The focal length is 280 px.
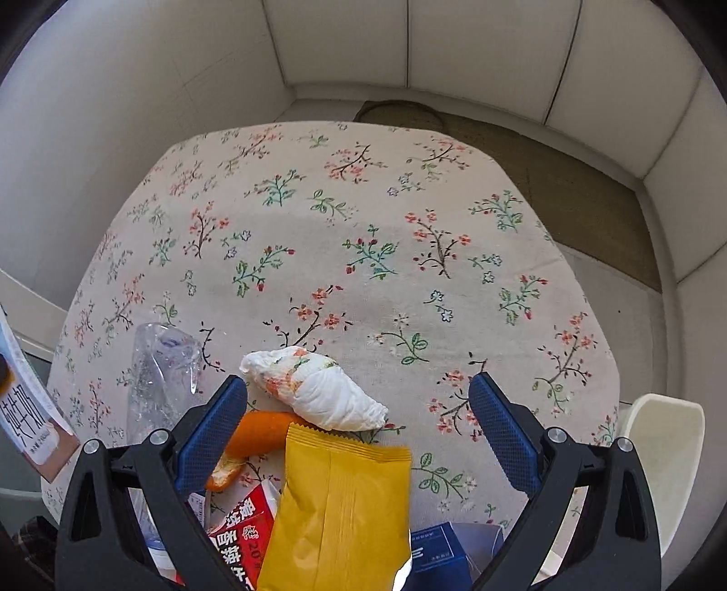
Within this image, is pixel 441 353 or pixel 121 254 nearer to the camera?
pixel 441 353

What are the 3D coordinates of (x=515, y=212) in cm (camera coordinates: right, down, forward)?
(14.1, -7.9, 21.4)

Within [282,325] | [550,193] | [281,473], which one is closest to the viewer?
[281,473]

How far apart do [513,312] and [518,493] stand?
0.438 ft

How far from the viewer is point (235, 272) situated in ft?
0.69

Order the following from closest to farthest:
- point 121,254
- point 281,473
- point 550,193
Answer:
point 281,473, point 121,254, point 550,193

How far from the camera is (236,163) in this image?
25.5 cm

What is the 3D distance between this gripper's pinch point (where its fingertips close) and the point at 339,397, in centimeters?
2.9

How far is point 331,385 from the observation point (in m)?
0.15

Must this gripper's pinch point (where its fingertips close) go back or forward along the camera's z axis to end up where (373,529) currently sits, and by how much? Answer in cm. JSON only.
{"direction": "back", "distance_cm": 2.7}

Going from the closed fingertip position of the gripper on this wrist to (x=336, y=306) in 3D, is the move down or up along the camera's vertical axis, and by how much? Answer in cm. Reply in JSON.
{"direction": "up", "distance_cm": 3.3}

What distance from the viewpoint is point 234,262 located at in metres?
0.21

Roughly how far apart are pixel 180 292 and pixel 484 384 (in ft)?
0.78

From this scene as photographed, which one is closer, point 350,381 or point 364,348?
point 350,381

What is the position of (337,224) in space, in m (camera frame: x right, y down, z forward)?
(-0.016, -0.060, 0.215)

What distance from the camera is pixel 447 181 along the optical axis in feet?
0.76

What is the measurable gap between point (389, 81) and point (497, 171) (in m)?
0.64

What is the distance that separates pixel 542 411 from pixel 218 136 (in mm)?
452

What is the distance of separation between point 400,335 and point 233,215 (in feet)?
0.59

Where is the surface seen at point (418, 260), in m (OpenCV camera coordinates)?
(0.045, -0.030, 0.203)

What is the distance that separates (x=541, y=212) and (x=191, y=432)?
0.71m

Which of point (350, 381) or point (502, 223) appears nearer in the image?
point (350, 381)

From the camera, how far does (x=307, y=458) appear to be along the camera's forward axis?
13.1 centimetres

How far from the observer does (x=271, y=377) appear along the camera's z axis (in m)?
0.15

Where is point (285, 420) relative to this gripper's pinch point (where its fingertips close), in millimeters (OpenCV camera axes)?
(-44, 34, 22)

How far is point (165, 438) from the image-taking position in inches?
2.44

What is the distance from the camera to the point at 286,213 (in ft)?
0.73
